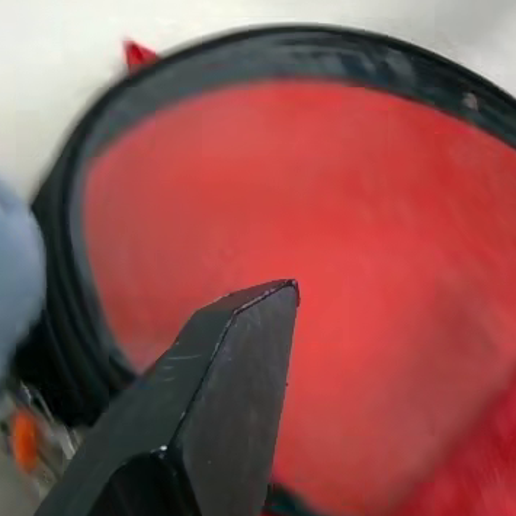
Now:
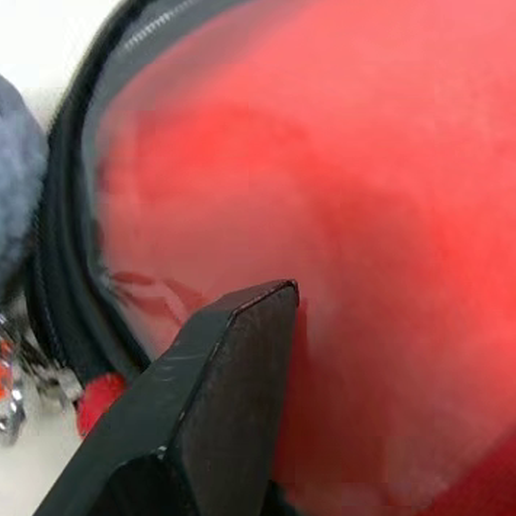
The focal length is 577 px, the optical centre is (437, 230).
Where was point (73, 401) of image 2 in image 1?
hidden
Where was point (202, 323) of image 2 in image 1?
on the gripper
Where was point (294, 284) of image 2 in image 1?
on the gripper
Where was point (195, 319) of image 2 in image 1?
on the gripper
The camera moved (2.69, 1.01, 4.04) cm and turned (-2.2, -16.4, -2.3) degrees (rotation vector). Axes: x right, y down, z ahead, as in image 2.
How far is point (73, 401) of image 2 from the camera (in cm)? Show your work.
Same point in image 1: hidden, so can't triangulate
Estimated depth ≈ 9.9 cm
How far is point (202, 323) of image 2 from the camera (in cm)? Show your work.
Same point in image 1: it moves with the camera, so can't triangulate
Estimated depth ≈ 7.5 cm
